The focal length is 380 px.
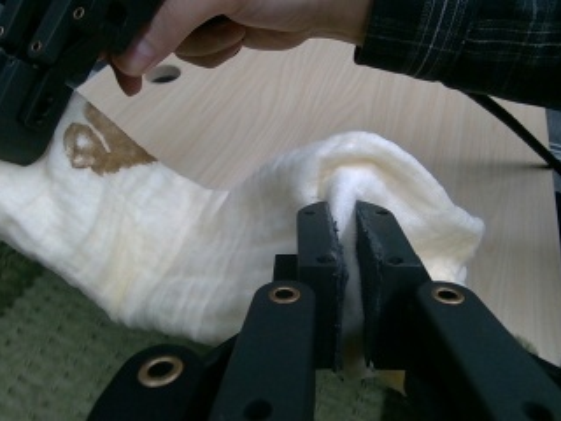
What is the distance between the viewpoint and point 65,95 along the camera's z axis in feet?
0.541

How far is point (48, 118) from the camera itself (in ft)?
0.531

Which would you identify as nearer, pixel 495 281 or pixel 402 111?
pixel 495 281

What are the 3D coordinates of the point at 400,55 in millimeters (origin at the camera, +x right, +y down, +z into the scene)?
(73, -94, 226)

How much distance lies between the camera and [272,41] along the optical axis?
0.226 meters

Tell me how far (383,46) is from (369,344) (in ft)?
0.643

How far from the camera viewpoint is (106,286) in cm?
17.2

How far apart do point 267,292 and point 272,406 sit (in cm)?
2.7

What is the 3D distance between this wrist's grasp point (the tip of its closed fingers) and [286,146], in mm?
344

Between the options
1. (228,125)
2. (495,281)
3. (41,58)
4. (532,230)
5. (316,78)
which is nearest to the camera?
(41,58)

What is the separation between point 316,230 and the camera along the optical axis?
94mm

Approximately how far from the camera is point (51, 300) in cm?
32.8

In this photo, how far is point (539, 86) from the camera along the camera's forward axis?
22.5cm

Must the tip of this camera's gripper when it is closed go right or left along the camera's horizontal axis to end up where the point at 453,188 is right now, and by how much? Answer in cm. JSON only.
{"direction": "right", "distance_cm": 17.1}

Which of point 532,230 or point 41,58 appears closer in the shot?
point 41,58

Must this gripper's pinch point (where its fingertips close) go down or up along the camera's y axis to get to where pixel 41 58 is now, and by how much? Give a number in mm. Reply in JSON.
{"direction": "up", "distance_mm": 65}

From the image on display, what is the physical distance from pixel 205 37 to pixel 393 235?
17.0 centimetres

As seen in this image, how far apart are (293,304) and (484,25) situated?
22.0 cm

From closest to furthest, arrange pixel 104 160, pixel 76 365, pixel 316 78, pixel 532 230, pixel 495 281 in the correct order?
pixel 104 160 < pixel 76 365 < pixel 495 281 < pixel 532 230 < pixel 316 78

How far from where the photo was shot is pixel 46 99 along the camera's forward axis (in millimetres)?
159

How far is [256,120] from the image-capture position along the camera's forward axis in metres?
0.478

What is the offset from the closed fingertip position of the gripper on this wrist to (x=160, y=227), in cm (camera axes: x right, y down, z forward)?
(-7.4, 0.0, 7.0)

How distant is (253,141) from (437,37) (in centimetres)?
27.0

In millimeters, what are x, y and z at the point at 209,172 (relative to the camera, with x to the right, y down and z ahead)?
(-76, -41, 421)

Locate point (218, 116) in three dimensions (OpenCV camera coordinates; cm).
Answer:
(-7.7, -11.8, 48.4)

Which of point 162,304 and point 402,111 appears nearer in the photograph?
point 162,304

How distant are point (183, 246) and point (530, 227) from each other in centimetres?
35.4
